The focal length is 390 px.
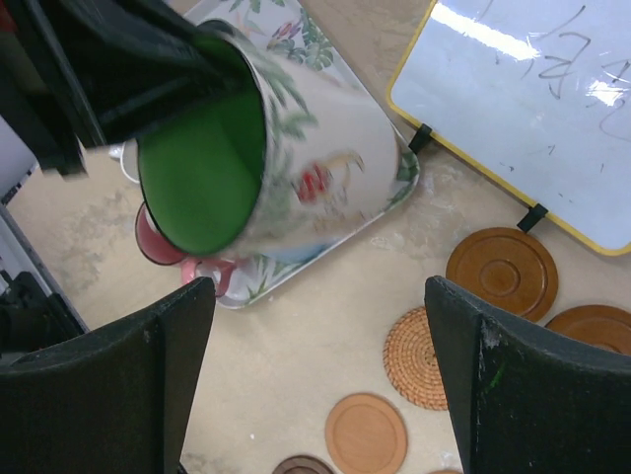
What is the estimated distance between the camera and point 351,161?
0.20 meters

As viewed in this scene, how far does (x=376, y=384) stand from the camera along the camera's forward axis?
43.1cm

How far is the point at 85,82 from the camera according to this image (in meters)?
0.16

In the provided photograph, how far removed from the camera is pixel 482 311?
10.3cm

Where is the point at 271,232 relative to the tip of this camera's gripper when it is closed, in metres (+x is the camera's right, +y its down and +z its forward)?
(-0.022, -0.020, 0.030)

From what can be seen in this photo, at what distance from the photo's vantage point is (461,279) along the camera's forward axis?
16.39 inches

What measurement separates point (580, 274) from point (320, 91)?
0.35 metres

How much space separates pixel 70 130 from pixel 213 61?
0.07 m

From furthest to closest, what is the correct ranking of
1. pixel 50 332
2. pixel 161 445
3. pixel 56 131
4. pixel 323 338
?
pixel 50 332 > pixel 323 338 > pixel 56 131 > pixel 161 445

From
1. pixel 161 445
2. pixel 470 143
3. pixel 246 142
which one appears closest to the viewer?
pixel 161 445

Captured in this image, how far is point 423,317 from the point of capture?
0.42 meters

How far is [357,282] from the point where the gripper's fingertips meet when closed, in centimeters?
31.3

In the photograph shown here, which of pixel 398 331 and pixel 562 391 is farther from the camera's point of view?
pixel 398 331

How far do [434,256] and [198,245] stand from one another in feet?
1.02

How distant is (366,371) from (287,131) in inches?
13.50

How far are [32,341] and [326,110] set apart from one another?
1.884 ft

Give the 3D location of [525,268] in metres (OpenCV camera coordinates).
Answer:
(0.212, 0.027, 0.400)

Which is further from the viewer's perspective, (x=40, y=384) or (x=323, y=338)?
(x=323, y=338)

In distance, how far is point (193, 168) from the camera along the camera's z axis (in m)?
0.22

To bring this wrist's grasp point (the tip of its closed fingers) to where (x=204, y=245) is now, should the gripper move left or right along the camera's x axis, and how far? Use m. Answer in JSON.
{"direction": "left", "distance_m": 0.056}

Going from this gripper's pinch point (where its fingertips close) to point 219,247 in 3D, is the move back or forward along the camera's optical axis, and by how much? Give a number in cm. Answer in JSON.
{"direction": "forward", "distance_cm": 3.1}

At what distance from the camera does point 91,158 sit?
2.047 ft

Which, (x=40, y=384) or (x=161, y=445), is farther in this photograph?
(x=161, y=445)

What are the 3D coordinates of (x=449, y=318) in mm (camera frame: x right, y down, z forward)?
(40, 24, 121)

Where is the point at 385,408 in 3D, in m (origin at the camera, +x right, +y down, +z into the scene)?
(0.068, 0.180, 0.418)

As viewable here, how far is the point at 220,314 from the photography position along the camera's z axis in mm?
504

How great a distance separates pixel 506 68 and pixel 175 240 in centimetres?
35.4
